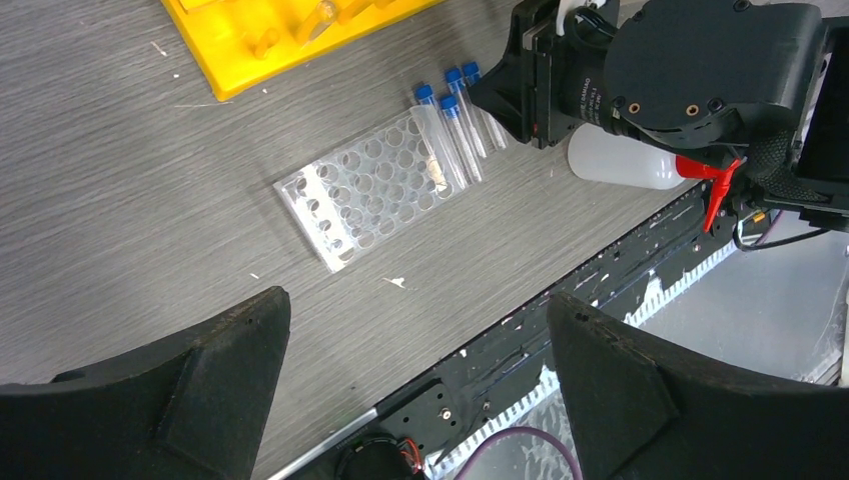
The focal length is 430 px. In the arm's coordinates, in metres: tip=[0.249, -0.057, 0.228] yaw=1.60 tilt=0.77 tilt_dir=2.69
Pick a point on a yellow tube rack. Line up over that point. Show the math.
Yellow tube rack: pixel (251, 37)
Spot straight below the gripper: (308, 214)
Gap right in the image ≈ -0.034 m
Gap up in the image ≈ 0.122 m
Image right, in the arm's axes = (cos(yaw), sin(yaw)) = (cos(1.60), sin(1.60)) = (-0.029, 1.000)
Image up, in the arm's axes = (-sin(yaw), cos(yaw)) = (-1.000, -0.029)
Move = gap right × image right + gap up × image up = -0.034 × (-0.029, 1.000) + 0.122 × (-1.000, -0.029) = (-0.121, -0.038) m
Goal = tip + move = (0.249, -0.057) + (-0.121, -0.038) = (0.128, -0.095) m
Distance to move = √((-0.121)² + (-0.038)²) = 0.127 m
Already lined up (within 0.02 m)? 0.127 ≥ 0.02, so no
